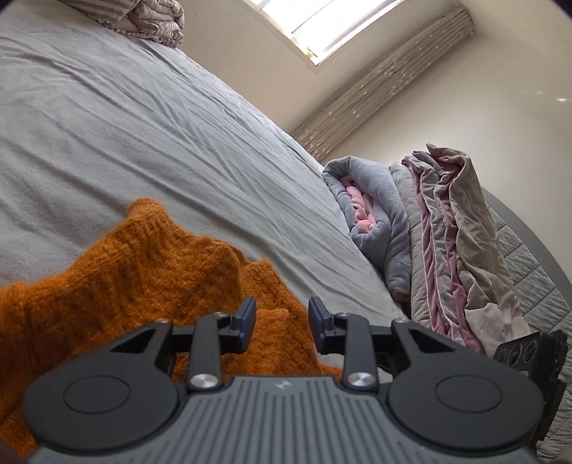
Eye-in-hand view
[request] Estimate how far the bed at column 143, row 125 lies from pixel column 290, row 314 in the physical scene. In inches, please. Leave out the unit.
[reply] 10.5
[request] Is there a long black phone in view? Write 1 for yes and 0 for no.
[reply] 0
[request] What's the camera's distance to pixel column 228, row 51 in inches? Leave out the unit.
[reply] 60.4
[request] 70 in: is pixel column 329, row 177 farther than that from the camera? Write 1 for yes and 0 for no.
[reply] 0
